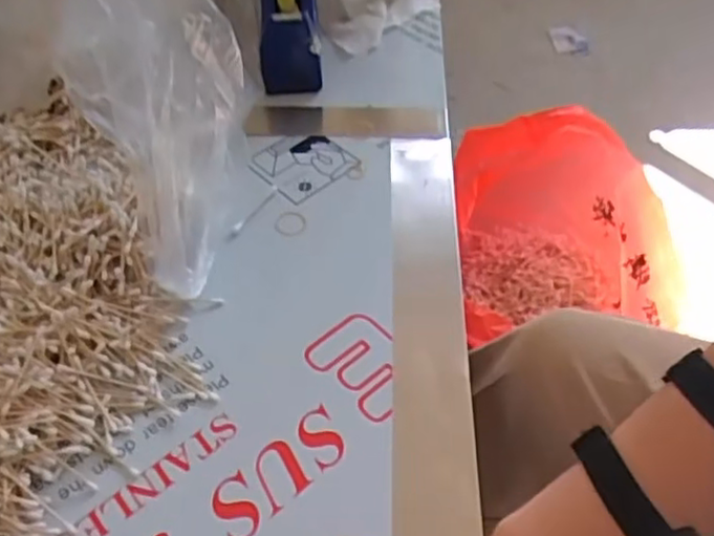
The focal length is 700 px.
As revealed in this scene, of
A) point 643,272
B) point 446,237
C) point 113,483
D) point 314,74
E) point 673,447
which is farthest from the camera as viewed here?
point 643,272

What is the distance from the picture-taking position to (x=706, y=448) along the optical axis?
372mm

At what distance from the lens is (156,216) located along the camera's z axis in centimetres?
59.6

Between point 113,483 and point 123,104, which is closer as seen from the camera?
point 113,483

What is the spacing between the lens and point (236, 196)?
68.7 cm

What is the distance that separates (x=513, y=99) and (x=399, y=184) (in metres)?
1.015

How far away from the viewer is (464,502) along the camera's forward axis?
52.4 cm

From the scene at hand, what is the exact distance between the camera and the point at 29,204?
2.160 ft

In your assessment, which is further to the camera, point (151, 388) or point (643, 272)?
point (643, 272)

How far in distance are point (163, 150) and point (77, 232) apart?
4.82 inches

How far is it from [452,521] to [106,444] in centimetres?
26.6

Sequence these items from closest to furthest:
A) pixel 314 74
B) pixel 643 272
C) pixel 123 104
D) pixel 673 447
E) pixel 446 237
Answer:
1. pixel 673 447
2. pixel 123 104
3. pixel 446 237
4. pixel 314 74
5. pixel 643 272

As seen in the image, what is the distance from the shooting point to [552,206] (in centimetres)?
109.3

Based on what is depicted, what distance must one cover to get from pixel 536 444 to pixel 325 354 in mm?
193

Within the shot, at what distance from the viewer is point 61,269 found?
0.611 meters

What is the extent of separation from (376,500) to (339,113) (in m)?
0.473

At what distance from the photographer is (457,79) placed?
153.6 centimetres

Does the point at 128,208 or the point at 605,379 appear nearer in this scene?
the point at 605,379

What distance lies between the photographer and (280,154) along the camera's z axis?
30.10 inches

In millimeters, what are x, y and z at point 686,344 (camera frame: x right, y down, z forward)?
(254, 59, 554)

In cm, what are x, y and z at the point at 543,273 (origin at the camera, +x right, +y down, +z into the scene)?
(26.0, 0.6, 99.1)

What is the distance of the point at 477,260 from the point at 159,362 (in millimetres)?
617

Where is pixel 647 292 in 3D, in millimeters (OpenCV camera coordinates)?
(397, 32, 978)
